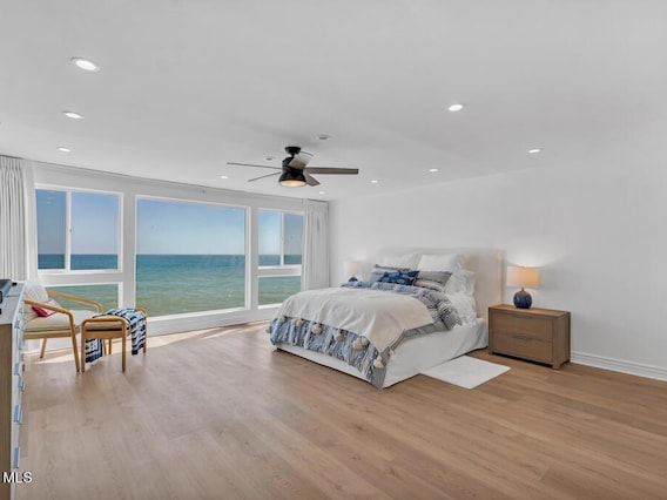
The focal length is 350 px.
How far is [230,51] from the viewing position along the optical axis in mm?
1846

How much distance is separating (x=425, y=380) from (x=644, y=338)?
2364 millimetres

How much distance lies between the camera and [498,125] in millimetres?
2952

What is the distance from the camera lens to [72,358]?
3946 millimetres

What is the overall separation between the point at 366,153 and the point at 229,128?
4.80 ft

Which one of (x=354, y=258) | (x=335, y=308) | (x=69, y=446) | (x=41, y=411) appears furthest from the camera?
(x=354, y=258)

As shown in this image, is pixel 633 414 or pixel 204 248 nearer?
pixel 633 414

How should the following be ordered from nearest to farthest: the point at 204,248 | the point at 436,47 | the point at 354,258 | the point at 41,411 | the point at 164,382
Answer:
1. the point at 436,47
2. the point at 41,411
3. the point at 164,382
4. the point at 354,258
5. the point at 204,248

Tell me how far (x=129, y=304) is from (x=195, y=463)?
3536mm

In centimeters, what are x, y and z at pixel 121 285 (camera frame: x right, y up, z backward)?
(-300, -51, -482)

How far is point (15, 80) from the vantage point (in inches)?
83.4

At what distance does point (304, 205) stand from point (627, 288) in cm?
497

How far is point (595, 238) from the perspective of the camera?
4.09 meters

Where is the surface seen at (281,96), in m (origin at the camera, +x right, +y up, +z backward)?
(-0.36, 1.05, -2.38)

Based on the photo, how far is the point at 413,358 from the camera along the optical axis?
12.1ft

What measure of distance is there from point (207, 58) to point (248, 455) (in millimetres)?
2393

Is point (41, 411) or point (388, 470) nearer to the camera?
point (388, 470)

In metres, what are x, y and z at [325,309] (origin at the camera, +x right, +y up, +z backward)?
(-0.10, -0.69, -4.06)

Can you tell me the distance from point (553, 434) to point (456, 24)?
2702 mm

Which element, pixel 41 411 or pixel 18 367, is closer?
pixel 18 367

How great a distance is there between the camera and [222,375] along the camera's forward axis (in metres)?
3.59

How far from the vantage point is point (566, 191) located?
4284mm

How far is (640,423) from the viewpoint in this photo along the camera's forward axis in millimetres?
2744
